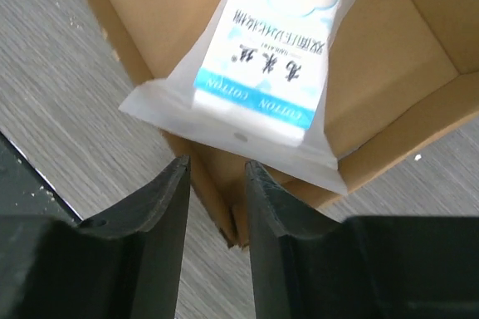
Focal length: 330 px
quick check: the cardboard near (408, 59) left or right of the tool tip right
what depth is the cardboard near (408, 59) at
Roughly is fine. 22 cm
